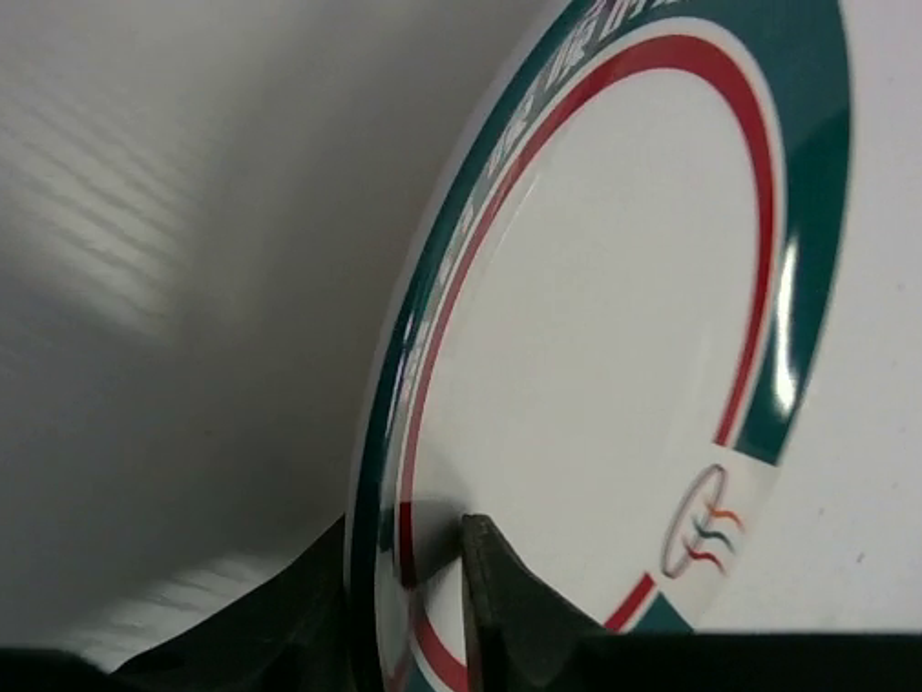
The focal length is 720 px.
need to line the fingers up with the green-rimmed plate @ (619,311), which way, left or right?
Right
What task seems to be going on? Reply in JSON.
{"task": "gripping a plate by its rim"}
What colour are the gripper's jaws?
The gripper's jaws are black.
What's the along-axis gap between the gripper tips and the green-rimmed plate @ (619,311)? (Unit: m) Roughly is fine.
0.06 m
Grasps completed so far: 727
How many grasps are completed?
727 grasps
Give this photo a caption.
A gripper's dark jaws close around the edge of a white plate with a green and red rim.
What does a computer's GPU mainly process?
Graphics and parallel computations
